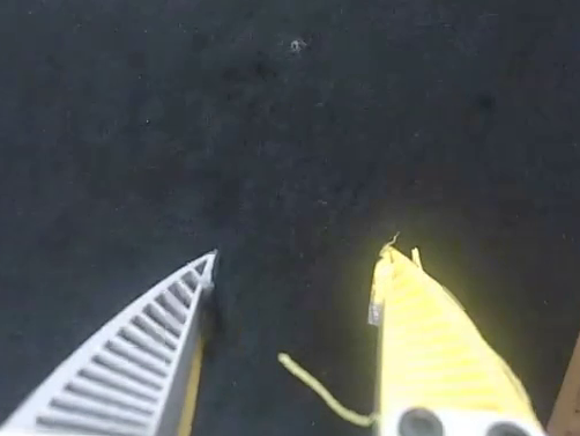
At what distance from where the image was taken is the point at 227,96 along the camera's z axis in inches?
9.76

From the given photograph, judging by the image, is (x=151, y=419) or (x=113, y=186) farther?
(x=113, y=186)

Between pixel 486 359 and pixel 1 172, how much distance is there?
0.684 feet

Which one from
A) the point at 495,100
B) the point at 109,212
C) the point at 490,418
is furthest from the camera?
the point at 495,100

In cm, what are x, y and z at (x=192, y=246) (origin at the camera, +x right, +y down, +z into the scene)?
(-4.1, 1.2, 22.3)

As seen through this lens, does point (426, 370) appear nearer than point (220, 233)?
Yes

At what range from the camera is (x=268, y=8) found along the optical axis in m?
0.27

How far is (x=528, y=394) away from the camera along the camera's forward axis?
223mm

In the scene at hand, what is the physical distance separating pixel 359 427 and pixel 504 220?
0.373ft

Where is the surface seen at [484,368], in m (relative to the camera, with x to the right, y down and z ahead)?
(0.033, 0.026, 0.092)

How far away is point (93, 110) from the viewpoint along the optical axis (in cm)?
23.7

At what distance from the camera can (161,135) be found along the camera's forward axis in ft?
0.78

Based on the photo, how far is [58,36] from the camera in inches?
9.74

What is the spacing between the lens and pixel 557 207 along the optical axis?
0.826ft

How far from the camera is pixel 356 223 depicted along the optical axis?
236 mm

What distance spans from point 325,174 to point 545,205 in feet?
0.35

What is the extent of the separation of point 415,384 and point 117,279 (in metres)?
0.15

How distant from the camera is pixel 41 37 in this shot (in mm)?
246

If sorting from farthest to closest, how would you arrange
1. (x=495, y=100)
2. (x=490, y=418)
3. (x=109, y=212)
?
(x=495, y=100), (x=109, y=212), (x=490, y=418)

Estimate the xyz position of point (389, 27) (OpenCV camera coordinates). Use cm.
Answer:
(5.2, -10.0, 27.3)

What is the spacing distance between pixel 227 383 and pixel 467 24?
0.714 ft

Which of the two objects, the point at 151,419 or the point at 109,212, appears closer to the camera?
the point at 151,419

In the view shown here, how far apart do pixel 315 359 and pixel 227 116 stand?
0.12m
